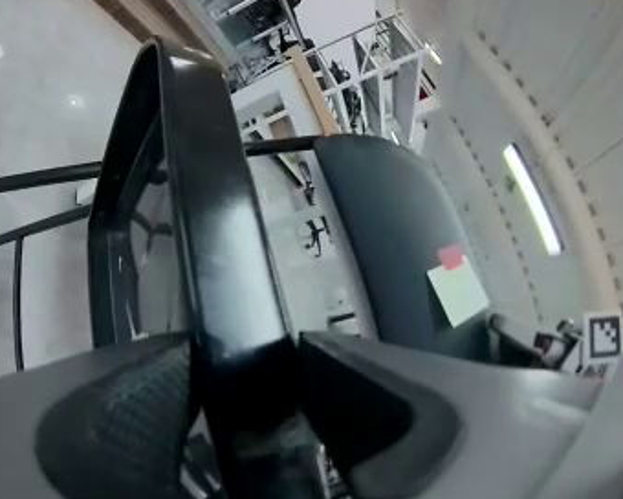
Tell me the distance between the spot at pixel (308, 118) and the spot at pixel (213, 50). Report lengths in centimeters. 189
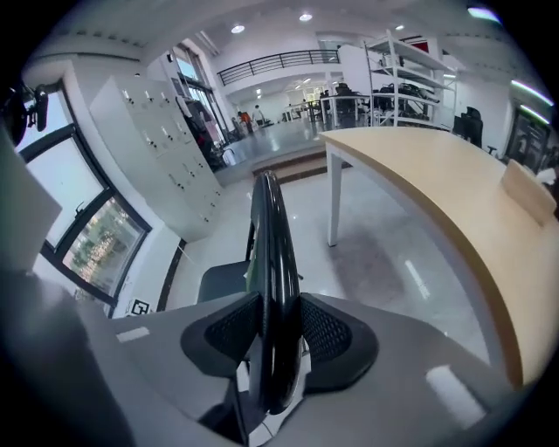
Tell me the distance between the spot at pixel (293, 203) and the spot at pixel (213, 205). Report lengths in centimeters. 100
